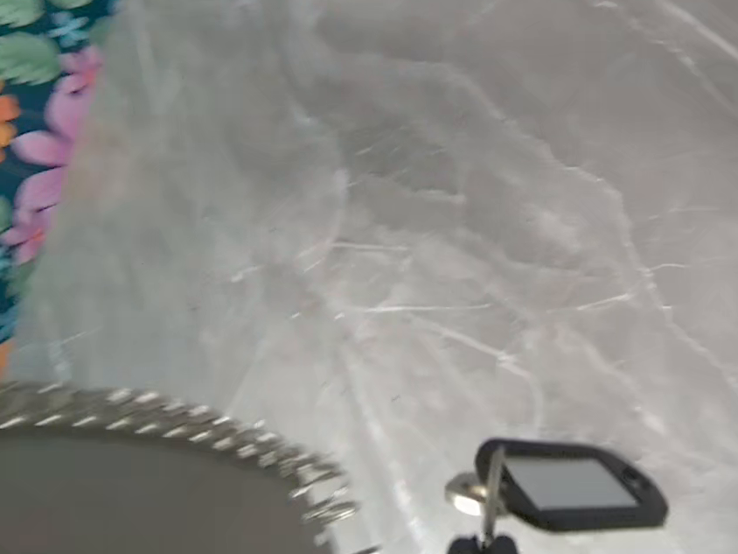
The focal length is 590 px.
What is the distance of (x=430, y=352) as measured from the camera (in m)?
0.35

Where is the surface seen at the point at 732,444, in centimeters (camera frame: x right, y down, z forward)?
(16.4, 7.1, 24.6)

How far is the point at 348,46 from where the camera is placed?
437 millimetres

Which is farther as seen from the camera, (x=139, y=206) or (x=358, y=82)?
(x=139, y=206)

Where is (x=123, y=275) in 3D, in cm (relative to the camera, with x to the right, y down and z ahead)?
(-20.8, -0.4, 57.0)

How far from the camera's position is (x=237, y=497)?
0.734ft

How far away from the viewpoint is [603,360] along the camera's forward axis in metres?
0.29

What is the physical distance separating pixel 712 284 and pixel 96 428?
252 millimetres

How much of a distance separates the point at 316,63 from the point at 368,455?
272 millimetres

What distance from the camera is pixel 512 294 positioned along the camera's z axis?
0.33m

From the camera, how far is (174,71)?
1.889 feet

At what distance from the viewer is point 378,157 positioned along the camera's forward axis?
403mm

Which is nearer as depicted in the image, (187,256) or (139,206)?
(187,256)

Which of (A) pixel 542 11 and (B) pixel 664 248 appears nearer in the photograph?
(B) pixel 664 248

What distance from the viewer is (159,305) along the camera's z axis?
531mm

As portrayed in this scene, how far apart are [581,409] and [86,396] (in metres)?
0.22

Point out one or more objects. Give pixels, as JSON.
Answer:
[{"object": "pale label", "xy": [575, 487]}]

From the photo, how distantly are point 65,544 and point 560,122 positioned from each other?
27.8 centimetres
